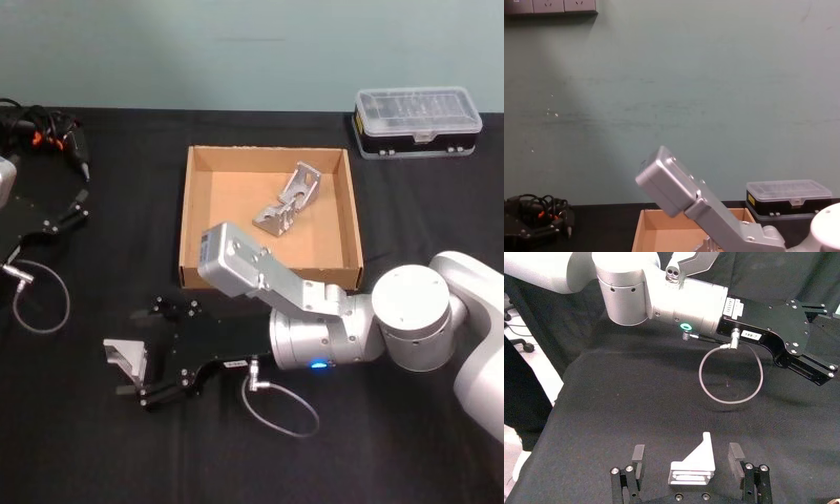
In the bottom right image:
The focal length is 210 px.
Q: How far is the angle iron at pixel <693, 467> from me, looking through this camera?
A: 18.3 cm
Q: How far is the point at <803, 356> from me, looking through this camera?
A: 20.9 cm
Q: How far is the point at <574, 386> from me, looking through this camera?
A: 29.3 cm
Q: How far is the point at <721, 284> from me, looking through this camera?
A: 68.5 cm
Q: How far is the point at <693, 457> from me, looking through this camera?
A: 18.9 cm
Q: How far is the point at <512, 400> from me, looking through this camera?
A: 58.4 cm
